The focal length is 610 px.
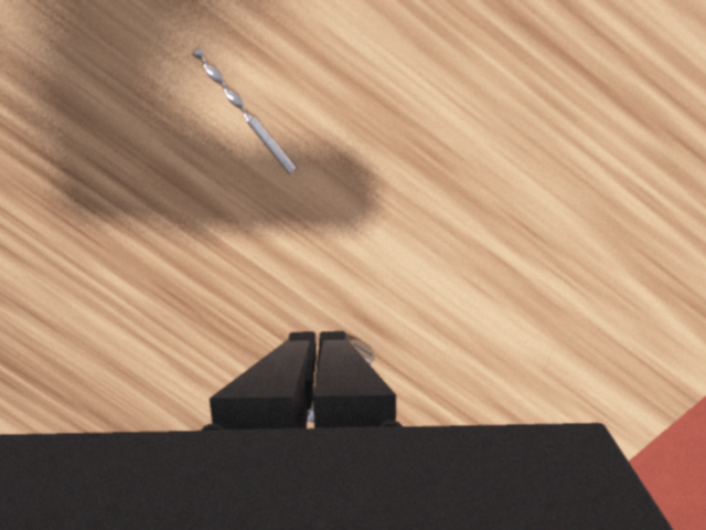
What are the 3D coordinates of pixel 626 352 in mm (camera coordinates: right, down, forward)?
(127, 41, 282)

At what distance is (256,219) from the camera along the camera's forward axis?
28.5 centimetres

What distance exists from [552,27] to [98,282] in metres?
0.241

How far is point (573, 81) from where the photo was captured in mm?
245

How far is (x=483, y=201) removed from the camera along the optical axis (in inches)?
10.51

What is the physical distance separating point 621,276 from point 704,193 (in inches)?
1.87

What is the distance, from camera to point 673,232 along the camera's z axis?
0.852ft

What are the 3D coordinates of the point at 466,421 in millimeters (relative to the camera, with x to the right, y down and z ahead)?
(57, 79, 307)

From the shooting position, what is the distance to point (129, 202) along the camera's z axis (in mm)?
292

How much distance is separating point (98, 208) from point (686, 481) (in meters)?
1.221

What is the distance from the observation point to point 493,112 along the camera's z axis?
253mm

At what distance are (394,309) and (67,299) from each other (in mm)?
169

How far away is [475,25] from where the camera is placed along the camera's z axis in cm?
24.3

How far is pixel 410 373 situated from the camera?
302mm

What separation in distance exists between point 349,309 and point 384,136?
8.5 cm

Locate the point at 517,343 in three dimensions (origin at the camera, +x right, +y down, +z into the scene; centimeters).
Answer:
(7.8, 3.7, 28.8)

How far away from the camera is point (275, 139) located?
0.880ft

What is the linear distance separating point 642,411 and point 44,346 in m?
0.308
